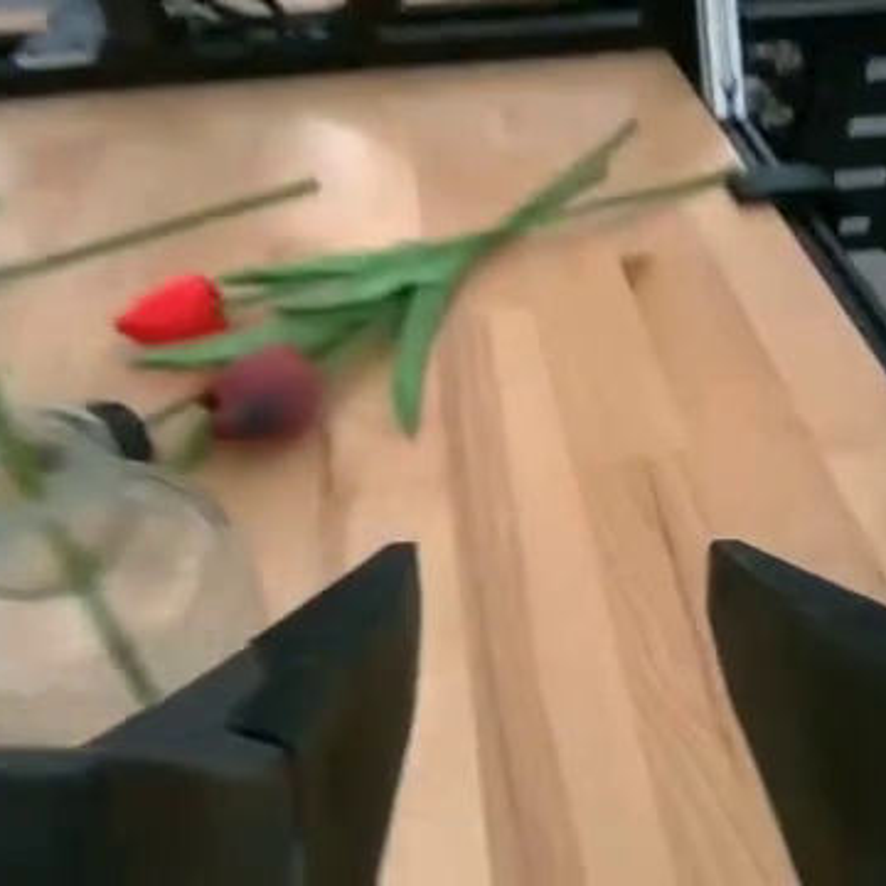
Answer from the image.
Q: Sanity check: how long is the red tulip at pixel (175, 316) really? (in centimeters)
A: 4.6 cm
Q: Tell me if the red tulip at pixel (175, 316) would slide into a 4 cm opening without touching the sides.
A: yes
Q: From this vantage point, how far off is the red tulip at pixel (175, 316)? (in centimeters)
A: 33.4 cm
